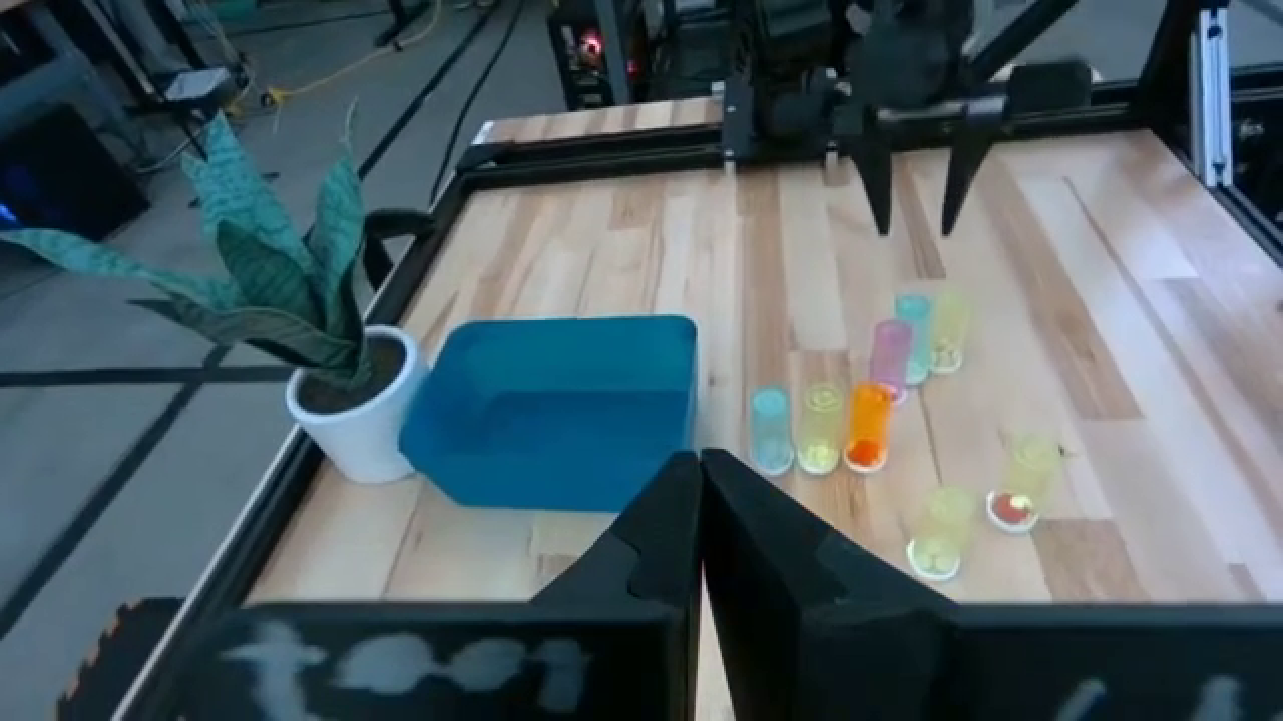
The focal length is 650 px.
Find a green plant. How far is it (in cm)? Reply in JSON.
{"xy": [255, 311], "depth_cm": 34.0}
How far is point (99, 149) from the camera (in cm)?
277.3
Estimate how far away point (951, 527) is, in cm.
32.8
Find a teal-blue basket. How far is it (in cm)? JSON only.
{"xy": [550, 419], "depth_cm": 48.8}
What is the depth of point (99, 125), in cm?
303.7
